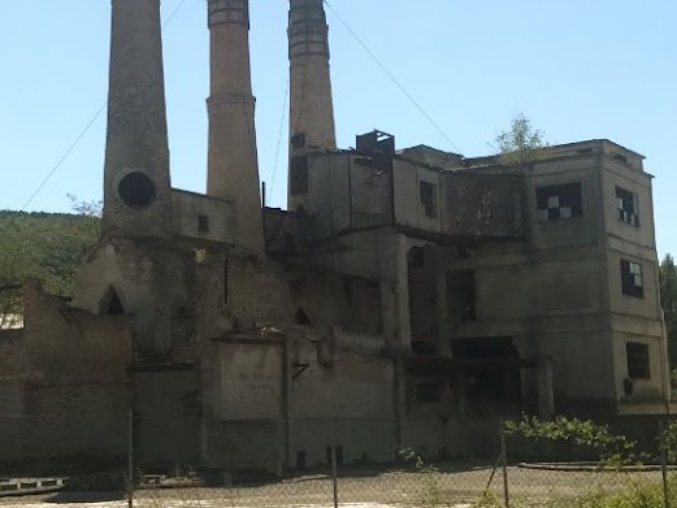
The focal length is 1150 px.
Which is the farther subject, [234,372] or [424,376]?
[424,376]

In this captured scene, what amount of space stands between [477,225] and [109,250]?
63.9ft

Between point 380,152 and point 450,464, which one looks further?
point 380,152

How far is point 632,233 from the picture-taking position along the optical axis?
5618 centimetres

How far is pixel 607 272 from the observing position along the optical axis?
5274 centimetres

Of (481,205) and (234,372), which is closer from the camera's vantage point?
(234,372)

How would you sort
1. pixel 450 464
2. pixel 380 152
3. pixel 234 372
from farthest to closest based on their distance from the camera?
pixel 380 152
pixel 450 464
pixel 234 372

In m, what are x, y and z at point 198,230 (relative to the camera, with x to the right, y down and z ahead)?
(-5.79, -0.96, 47.04)

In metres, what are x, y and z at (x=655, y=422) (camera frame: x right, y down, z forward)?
(12.72, 6.83, 48.36)

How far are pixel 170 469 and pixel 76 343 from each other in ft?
19.6

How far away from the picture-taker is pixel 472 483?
106 ft

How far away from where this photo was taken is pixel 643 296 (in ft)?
185

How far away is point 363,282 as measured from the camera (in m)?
50.0

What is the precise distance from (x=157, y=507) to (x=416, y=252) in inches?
1390

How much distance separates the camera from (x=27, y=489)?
97.4 feet

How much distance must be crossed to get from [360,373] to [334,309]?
19.9 ft

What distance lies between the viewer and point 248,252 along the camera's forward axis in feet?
142

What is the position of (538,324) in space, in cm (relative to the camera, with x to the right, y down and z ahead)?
(909, 321, 5416)

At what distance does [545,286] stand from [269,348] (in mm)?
19785

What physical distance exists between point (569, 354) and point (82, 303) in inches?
905

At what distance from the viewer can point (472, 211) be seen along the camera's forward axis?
2118 inches

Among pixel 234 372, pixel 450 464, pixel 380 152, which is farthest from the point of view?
pixel 380 152

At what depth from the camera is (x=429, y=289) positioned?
183ft
